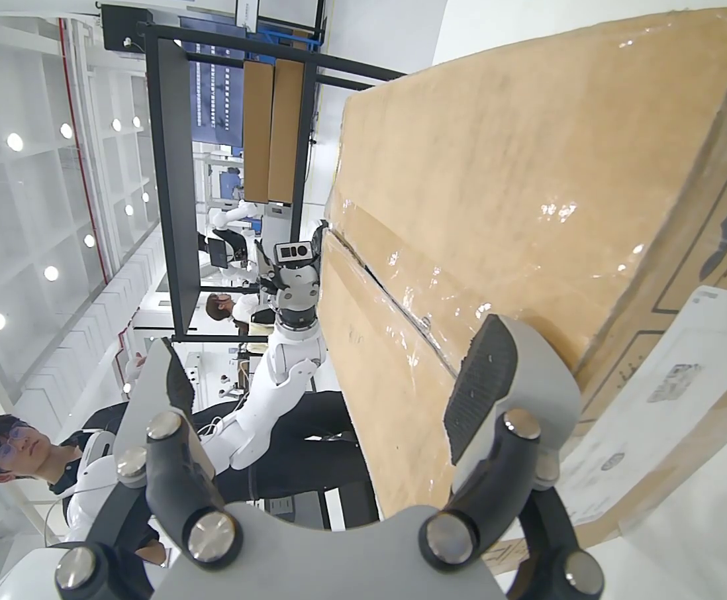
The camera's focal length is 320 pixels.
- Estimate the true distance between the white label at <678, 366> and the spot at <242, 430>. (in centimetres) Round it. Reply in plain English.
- Around 70 cm, point to point.
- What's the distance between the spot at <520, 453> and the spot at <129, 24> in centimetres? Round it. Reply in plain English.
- Straight line: 471 cm.
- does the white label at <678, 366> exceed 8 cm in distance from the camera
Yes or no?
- yes
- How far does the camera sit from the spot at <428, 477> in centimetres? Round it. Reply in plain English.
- The camera is 15 cm from the spot at <428, 477>.
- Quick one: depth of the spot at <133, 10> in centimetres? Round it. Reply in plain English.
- About 287 cm.
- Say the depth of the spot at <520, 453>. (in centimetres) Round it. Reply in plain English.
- 7 cm or so.
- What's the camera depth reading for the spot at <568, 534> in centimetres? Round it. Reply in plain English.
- Roughly 7 cm from the viewpoint.
